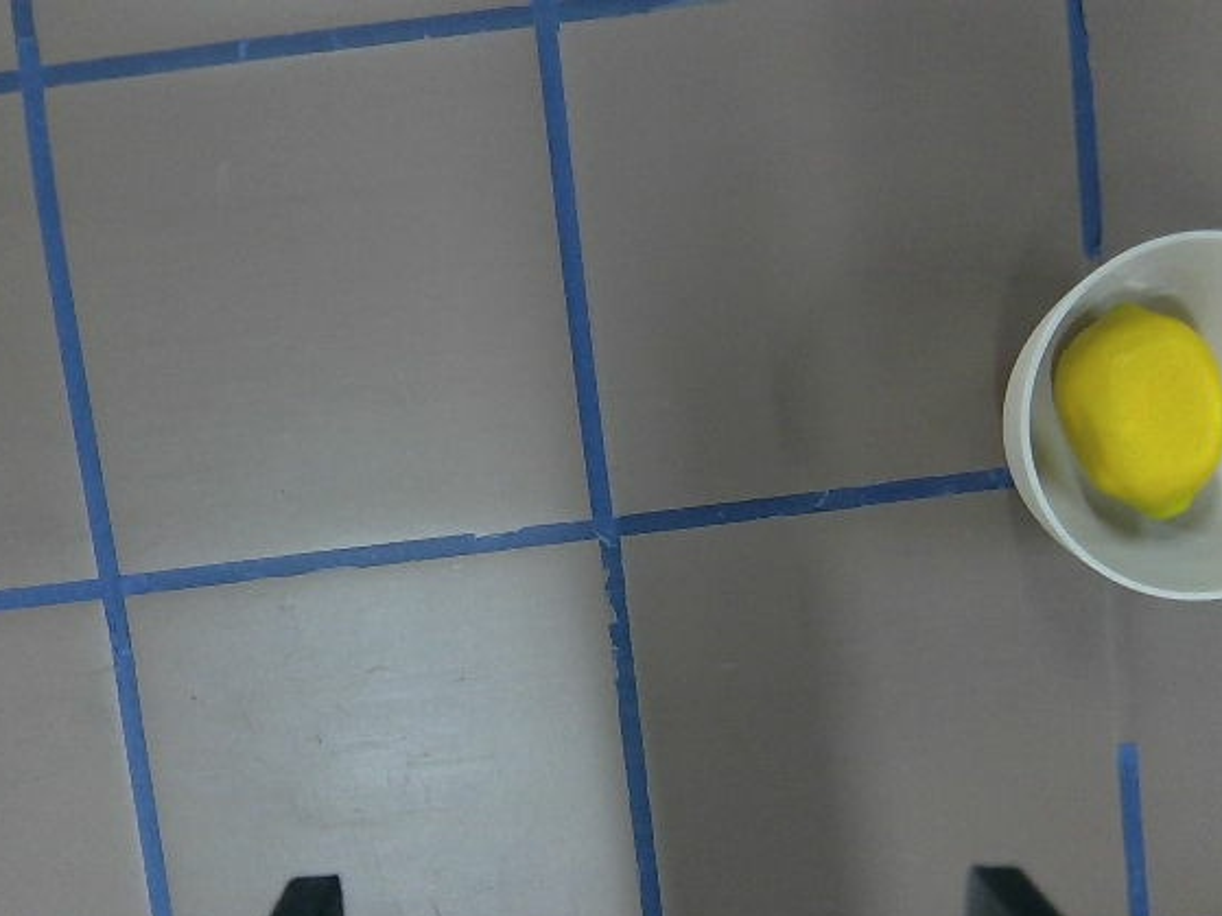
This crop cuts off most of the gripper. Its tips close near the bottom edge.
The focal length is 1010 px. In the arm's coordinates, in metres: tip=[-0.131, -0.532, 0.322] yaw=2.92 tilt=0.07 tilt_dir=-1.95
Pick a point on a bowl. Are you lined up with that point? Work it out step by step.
Bowl: pixel (1203, 274)
Going straight down, the gripper lands at: (594, 619)
Gap right in the picture ≈ 0.264 m
Gap up in the picture ≈ 0.151 m
Picture right, in the arm's axes = (cos(yaw), sin(yaw)) = (cos(2.92), sin(2.92)) = (-0.976, 0.220)
Picture up, in the arm's axes = (-sin(yaw), cos(yaw)) = (-0.220, -0.976)
Move = gap right × picture right + gap up × picture up = 0.264 × (-0.976, 0.220) + 0.151 × (-0.220, -0.976) = (-0.291, -0.089) m
New position = tip + move = (-0.131, -0.532) + (-0.291, -0.089) = (-0.422, -0.621) m
Length of the move = √((-0.291)² + (-0.089)²) = 0.304 m
Lined up (within 0.02 m)? 0.304 ≥ 0.02, so no
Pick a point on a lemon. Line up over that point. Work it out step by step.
Lemon: pixel (1140, 383)
Going straight down, the gripper lands at: (594, 619)
Gap right in the picture ≈ 0.231 m
Gap up in the picture ≈ 0.103 m
Picture right, in the arm's axes = (cos(yaw), sin(yaw)) = (cos(2.92), sin(2.92)) = (-0.976, 0.220)
Picture up, in the arm's axes = (-sin(yaw), cos(yaw)) = (-0.220, -0.976)
Move = gap right × picture right + gap up × picture up = 0.231 × (-0.976, 0.220) + 0.103 × (-0.220, -0.976) = (-0.248, -0.050) m
New position = tip + move = (-0.131, -0.532) + (-0.248, -0.050) = (-0.379, -0.582) m
Length of the move = √((-0.248)² + (-0.050)²) = 0.253 m
Lined up already (within 0.02 m)? 0.253 ≥ 0.02, so no
